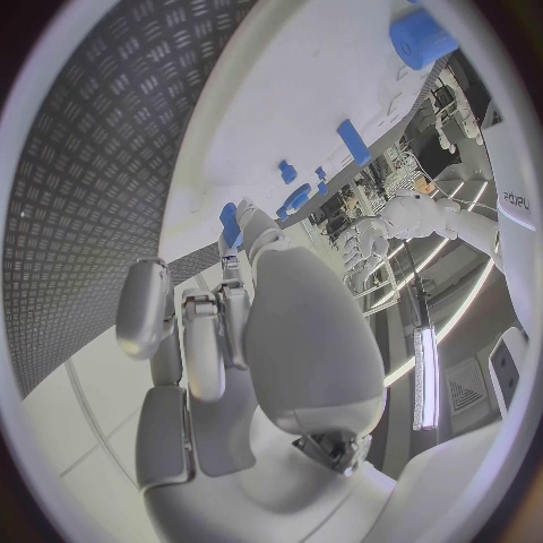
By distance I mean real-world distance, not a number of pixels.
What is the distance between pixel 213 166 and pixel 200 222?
70 mm

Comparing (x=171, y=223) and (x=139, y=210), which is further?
(x=171, y=223)

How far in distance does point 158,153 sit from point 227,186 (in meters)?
0.063

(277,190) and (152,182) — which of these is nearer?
(152,182)

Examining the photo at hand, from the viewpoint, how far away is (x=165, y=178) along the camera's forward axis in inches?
3.01

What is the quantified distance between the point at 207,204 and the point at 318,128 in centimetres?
11.1

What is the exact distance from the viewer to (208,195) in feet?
0.372

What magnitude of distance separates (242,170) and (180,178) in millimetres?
48

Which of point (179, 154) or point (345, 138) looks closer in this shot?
point (179, 154)

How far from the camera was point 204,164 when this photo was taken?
81 millimetres

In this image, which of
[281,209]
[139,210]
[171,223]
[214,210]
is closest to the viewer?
[139,210]

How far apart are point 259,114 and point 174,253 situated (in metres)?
0.155

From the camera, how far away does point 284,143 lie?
0.343 feet

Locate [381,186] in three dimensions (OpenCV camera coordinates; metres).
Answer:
(0.642, -0.387, 0.660)

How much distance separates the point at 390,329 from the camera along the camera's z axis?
224.3cm

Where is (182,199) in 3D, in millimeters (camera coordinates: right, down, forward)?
(-62, -43, 98)

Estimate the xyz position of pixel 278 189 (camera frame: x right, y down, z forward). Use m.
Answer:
(0.017, -0.095, 0.205)

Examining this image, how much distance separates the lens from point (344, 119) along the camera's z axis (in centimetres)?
10.8

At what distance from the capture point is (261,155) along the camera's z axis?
4.11 inches

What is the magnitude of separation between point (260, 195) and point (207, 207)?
76mm

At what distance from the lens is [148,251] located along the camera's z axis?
121mm

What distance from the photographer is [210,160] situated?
0.080 meters

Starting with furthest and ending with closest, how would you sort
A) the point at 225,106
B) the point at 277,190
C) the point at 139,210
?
1. the point at 277,190
2. the point at 139,210
3. the point at 225,106
